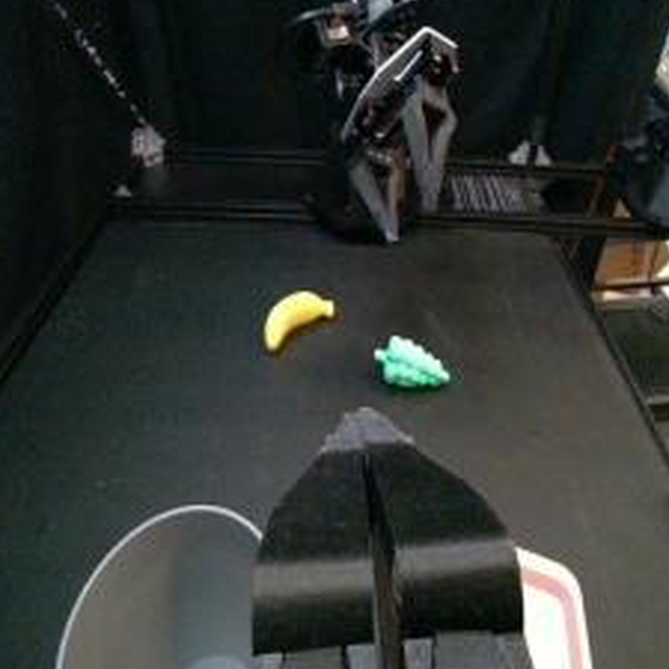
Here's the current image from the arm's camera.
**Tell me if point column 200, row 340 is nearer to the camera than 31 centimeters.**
No.

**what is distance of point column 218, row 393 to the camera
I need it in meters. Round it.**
0.55 meters.

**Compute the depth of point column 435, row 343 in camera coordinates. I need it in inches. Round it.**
24 inches.

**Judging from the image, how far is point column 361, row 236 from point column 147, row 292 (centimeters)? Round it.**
34 centimeters.

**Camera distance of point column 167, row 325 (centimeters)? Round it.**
63 centimeters.

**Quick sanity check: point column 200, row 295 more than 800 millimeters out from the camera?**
No.

